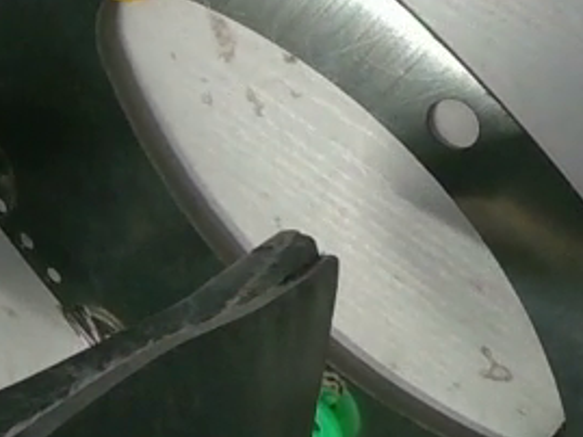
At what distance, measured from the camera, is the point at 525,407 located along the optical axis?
17.6 centimetres

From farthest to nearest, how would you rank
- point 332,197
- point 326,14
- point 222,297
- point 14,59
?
1. point 14,59
2. point 332,197
3. point 326,14
4. point 222,297

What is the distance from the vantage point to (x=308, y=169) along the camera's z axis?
175 mm

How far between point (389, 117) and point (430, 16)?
0.021 meters

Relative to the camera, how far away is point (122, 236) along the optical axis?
0.213 m

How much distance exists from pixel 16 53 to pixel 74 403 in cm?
13.2

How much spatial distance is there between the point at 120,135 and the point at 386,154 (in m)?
0.060

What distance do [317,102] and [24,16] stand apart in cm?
6.5

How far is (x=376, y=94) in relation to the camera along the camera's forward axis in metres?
0.157

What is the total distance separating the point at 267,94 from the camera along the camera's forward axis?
0.560ft

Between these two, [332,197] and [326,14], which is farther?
[332,197]

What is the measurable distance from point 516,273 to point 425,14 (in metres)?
0.048

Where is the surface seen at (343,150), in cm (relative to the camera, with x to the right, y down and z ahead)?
(1.0, -1.2, 16.7)

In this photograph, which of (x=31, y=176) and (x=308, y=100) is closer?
(x=308, y=100)

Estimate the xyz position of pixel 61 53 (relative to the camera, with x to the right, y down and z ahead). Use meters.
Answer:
(-0.043, -0.033, 0.194)

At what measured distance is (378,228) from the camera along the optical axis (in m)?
0.173

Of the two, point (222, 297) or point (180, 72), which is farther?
point (180, 72)

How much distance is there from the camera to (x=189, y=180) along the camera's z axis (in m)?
0.194

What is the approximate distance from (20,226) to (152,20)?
2.92 inches

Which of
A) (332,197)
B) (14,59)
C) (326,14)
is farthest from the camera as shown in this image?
(14,59)

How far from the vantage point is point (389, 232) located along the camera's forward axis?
17.1 cm

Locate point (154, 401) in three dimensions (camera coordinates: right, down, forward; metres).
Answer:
(-0.011, 0.015, 0.086)

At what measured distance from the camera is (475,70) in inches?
5.64
